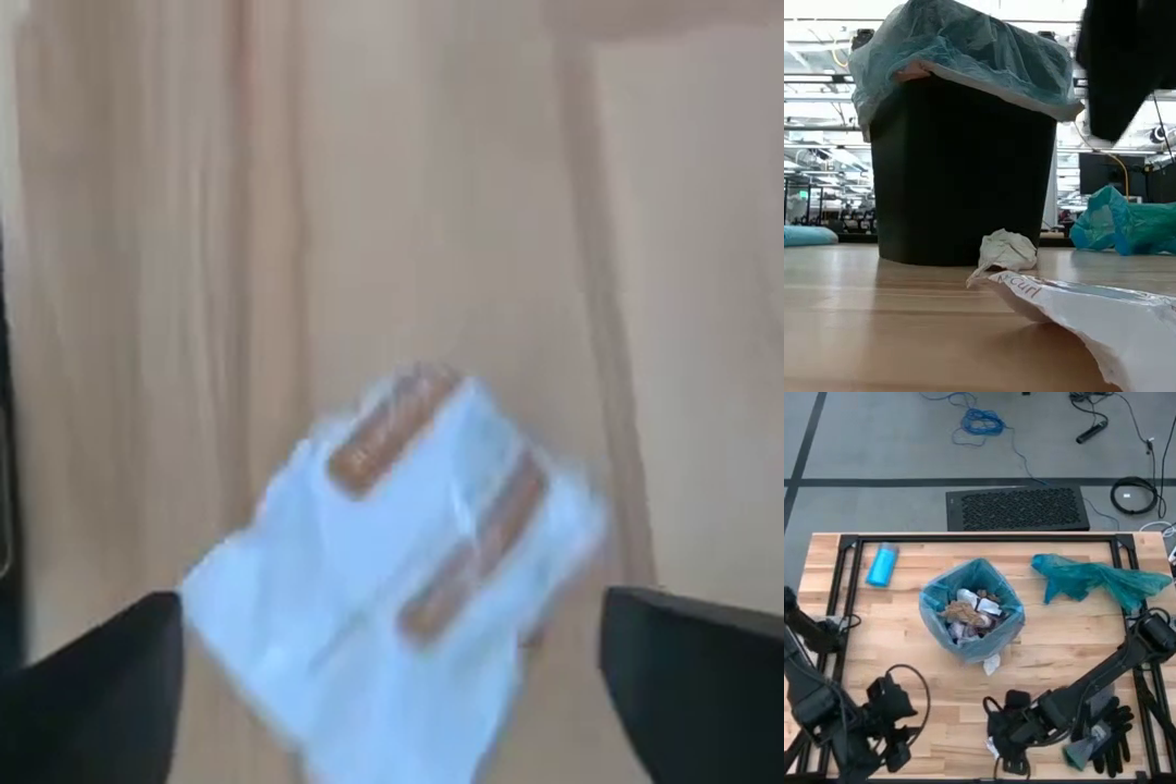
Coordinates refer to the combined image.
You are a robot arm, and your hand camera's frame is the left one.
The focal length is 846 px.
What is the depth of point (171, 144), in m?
0.197
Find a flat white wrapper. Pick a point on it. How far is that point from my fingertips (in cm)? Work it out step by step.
Where the fingertips would meet: pixel (395, 621), depth ≈ 10.9 cm
Flat white wrapper: pixel (403, 589), depth ≈ 15.9 cm
Ahead = object depth - fingertip depth = 15.9 - 10.9 = 5.0 cm
Right of the fingertips ≈ 0.7 cm
Down from the fingertips ≈ 0.3 cm
Straight-line distance = sqrt(ahead^2 + right^2 + down^2) = sqrt(5.0^2 + 0.7^2 + 0.3^2) = 5.1 cm
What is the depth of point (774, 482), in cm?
16.5
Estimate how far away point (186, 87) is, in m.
0.197
